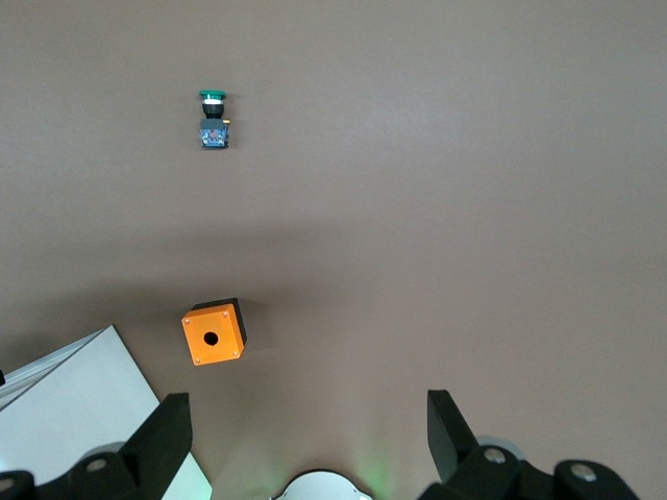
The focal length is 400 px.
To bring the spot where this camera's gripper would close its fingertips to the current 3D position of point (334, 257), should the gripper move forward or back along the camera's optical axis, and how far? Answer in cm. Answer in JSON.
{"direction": "forward", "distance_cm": 48.8}

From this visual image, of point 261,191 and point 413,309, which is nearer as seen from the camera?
point 261,191

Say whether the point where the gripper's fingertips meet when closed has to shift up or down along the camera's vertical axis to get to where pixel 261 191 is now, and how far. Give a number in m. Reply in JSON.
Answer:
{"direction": "up", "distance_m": 0.154}

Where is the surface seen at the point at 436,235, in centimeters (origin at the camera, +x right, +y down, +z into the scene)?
(16.1, -2.5, 64.8)

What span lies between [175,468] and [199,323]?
49.3 cm

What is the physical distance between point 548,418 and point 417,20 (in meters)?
0.707

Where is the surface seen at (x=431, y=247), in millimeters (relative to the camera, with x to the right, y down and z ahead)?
(155, -7, 652)

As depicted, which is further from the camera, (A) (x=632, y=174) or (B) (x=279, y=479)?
(B) (x=279, y=479)

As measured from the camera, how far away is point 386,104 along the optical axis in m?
0.602

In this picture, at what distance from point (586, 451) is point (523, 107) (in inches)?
24.92

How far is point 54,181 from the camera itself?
2.012 feet

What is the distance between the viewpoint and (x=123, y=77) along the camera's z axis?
58.4 centimetres

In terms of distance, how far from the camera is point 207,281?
2.146ft

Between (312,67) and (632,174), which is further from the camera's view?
(632,174)

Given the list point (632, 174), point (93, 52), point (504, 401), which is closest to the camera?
point (93, 52)

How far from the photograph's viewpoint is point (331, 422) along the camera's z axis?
0.717 m

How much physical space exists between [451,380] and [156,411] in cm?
65.3

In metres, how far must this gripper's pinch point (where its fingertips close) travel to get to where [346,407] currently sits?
0.589

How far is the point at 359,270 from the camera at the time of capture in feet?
2.155

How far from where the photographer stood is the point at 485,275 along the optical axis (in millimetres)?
664

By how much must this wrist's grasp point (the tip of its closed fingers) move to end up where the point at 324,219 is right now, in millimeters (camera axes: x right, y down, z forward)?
(-7, -111, 473)

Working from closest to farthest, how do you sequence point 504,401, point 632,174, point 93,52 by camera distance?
point 93,52, point 632,174, point 504,401

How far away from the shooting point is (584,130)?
61.7 cm

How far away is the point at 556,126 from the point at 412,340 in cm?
40.8

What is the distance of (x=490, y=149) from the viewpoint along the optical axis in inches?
24.42

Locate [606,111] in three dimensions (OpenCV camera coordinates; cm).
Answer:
(41.4, -21.4, 61.2)

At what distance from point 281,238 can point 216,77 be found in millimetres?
256
